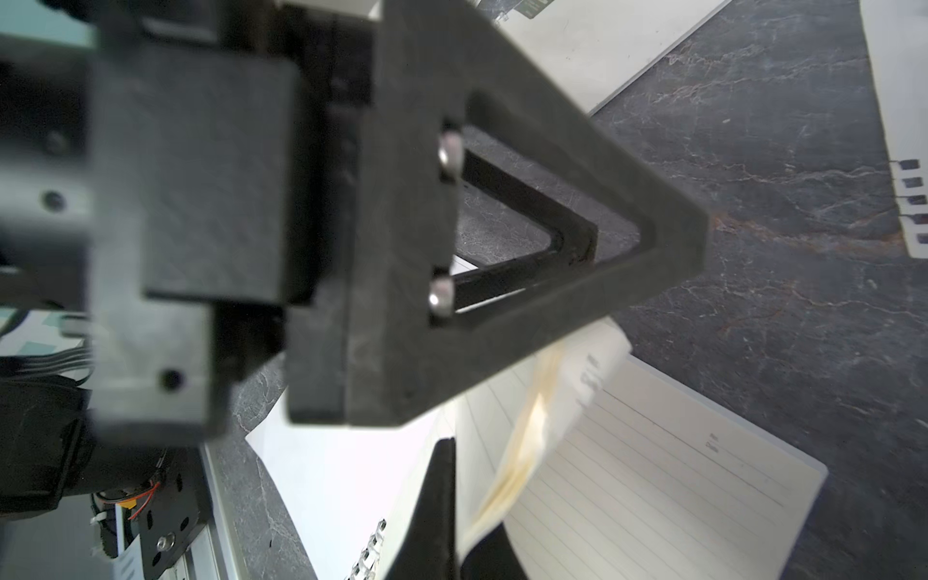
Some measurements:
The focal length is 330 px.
Input: how far left-right is the page near (668,492) relative to the hand
Output: 10.2 cm to the right, approximately.
Input: What is the remaining forward travel for the fingers to reach the page near (668,492)?
Output: Roughly 3.7 cm.
